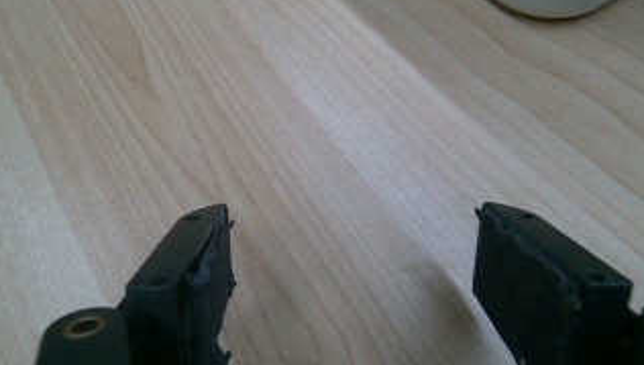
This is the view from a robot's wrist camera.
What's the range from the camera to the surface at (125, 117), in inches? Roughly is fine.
5 inches
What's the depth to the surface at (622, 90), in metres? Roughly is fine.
0.14 metres
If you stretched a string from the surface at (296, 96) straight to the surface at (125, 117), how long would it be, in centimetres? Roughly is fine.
5 centimetres
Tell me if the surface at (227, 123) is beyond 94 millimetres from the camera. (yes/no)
Yes
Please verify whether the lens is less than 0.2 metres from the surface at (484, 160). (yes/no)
Yes
